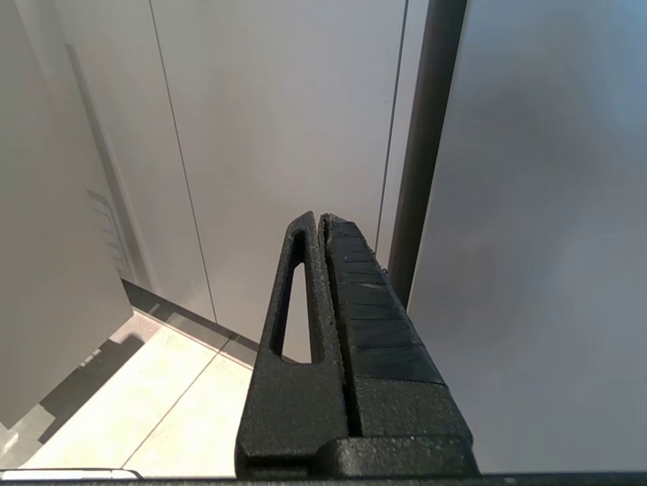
closer: the spot at pixel (586, 61) or the tall grey appliance located at (569, 237): the spot at pixel (586, 61)
true distance the tall grey appliance located at (569, 237) to the spot at pixel (196, 430): 71.7 cm
range to the spot at pixel (121, 33): 55.7 cm
